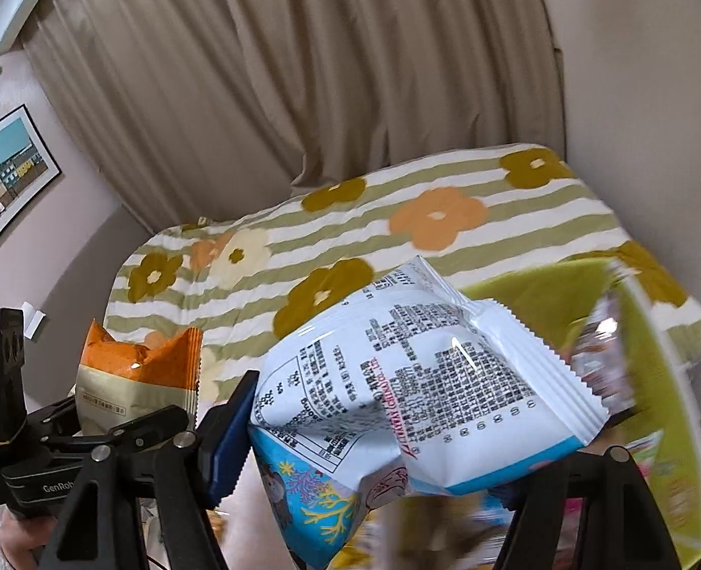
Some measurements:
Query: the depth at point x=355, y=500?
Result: 7.8 centimeters
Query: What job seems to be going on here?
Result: Moving packaged snacks
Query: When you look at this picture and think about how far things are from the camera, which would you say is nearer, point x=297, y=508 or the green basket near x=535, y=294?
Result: point x=297, y=508
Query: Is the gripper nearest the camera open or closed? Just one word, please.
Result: Closed
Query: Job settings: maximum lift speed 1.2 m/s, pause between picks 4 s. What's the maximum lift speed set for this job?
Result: The maximum lift speed is 1.2 m/s.
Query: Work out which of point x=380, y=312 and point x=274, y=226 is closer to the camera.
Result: point x=380, y=312
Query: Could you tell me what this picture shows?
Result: A gripper holds a shiny white and blue snack-style packet near a green container of packets, with a flowered, striped bed cover and brown curtains behind.
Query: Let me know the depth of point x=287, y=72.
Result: 95.8 centimeters
